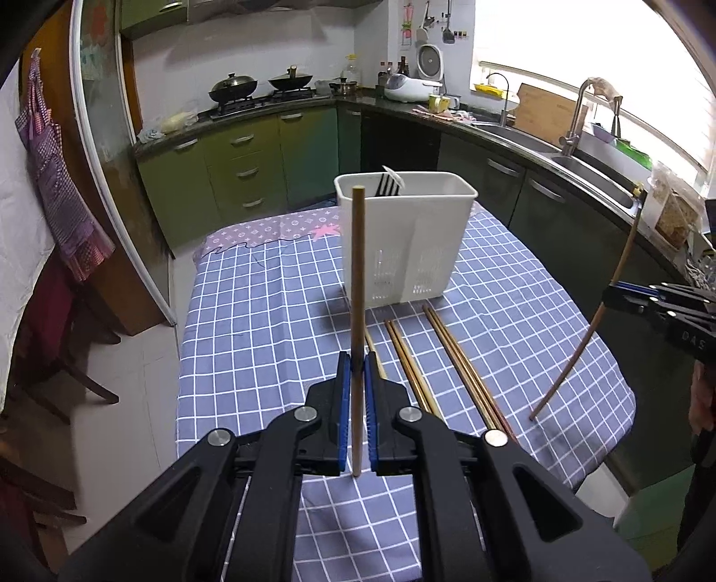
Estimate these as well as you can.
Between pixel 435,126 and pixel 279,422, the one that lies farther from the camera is pixel 435,126.
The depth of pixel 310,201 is 74.9 inches.
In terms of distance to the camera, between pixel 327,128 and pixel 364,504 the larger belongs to pixel 327,128.
